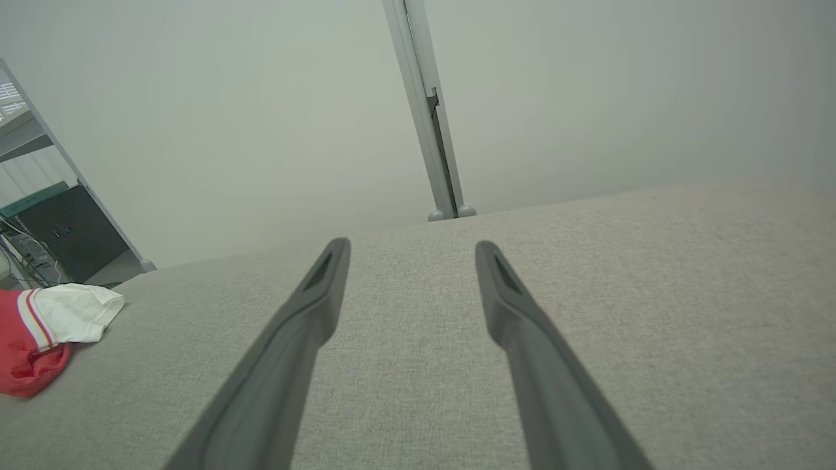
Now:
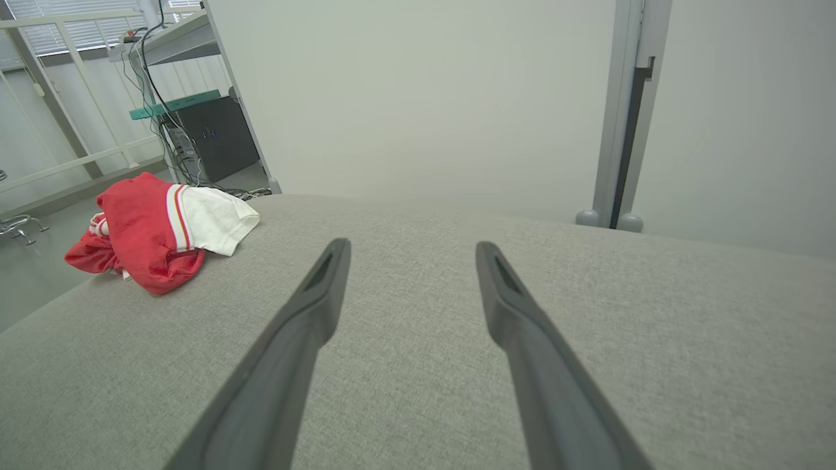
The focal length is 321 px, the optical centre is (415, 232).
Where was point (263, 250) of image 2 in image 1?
[130, 326]
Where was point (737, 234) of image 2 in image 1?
[538, 200]
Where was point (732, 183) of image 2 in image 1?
[519, 164]
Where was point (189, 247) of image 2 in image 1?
[52, 344]
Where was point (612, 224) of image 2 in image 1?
[457, 217]
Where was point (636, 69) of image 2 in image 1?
[427, 98]
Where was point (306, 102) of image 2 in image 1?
[160, 176]
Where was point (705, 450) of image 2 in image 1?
[442, 344]
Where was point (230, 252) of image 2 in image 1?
[97, 337]
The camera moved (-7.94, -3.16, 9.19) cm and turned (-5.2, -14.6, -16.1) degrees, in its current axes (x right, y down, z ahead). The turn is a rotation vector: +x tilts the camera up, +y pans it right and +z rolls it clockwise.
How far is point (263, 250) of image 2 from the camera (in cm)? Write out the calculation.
Match in image 1: (130, 326)
Lens distortion: too large to triangulate
Depth by eye ≈ 38.8 cm
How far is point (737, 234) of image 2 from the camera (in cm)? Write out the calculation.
Match in image 1: (538, 200)
Lens distortion: too large to triangulate
Depth by eye ≈ 48.9 cm
